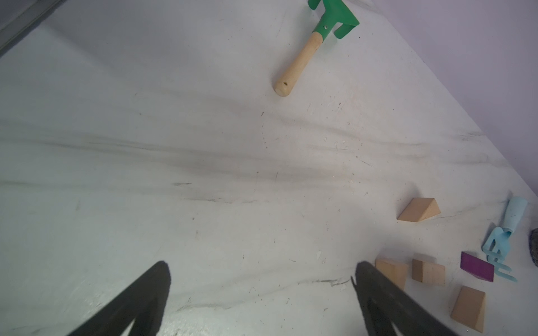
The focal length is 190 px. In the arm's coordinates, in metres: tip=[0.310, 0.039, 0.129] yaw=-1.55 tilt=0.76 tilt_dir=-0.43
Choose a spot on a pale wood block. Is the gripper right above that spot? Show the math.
Pale wood block: pixel (421, 209)
Spot straight below the gripper: (223, 238)
Error right in the picture ≈ 0.294 m
Error up in the picture ≈ 0.025 m
Picture right, in the arm's axes = (cos(yaw), sin(yaw)) = (cos(-1.55), sin(-1.55)) = (0.021, -1.000)
Picture up, in the arm's axes = (-sin(yaw), cos(yaw)) = (1.000, 0.021)
Move = error right · picture right + error up · picture up = 0.294 · (0.021, -1.000) + 0.025 · (1.000, 0.021) = (0.031, -0.293) m
New position = tip + move = (0.310, 0.039) + (0.031, -0.293) = (0.341, -0.254) m
Distance to move = √(0.031² + (-0.293)²) = 0.295 m
Lined up (within 0.02 m)? 0.295 ≥ 0.02, so no
